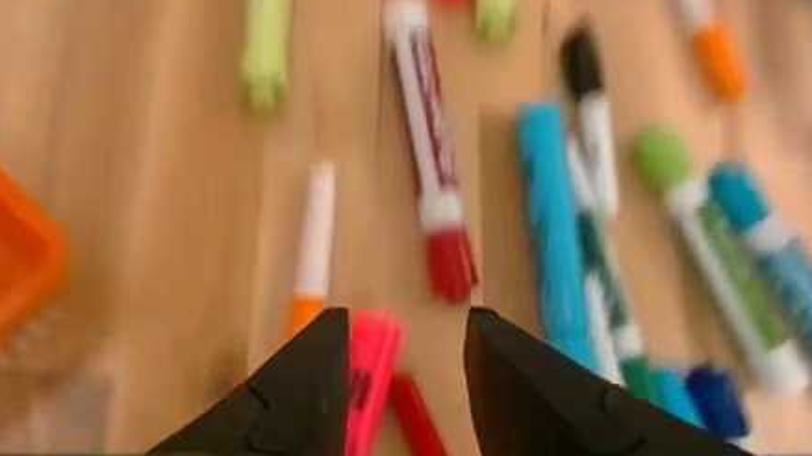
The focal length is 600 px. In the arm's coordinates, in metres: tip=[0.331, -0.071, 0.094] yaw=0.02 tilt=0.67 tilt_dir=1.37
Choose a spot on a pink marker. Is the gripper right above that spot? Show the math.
Pink marker: pixel (367, 392)
Spot straight below the gripper: (333, 379)
Error right in the image ≈ 0.010 m
Error up in the image ≈ -0.004 m
Image right, in the arm's axes = (cos(yaw), sin(yaw)) = (cos(0.02), sin(0.02)) = (1.000, 0.020)
Image up, in the arm's axes = (-sin(yaw), cos(yaw)) = (-0.020, 1.000)
Move = error right * image right + error up * image up = 0.010 * (1.000, 0.020) + (-0.004) * (-0.020, 1.000) = (0.010, -0.004) m
Goal = tip + move = (0.331, -0.071) + (0.010, -0.004) = (0.341, -0.075) m
Length of the move = sqrt(0.010^2 + (-0.004)^2) = 0.011 m
Lined up (within 0.02 m)? 0.011 < 0.02, so yes
